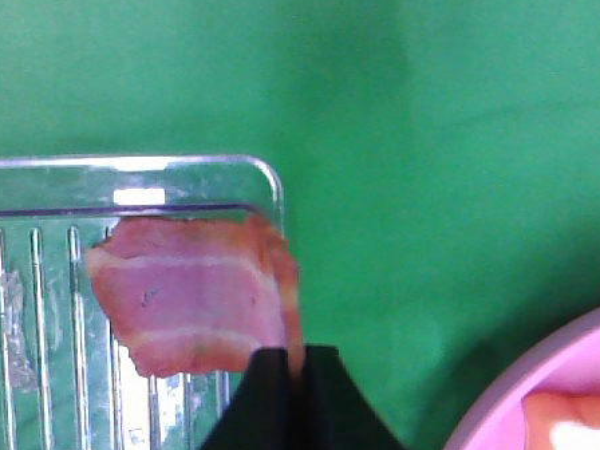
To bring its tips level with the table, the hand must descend 8.9cm.
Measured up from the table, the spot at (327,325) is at 0.0cm.
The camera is 20.6cm above the table.
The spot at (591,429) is 2.3cm above the table.
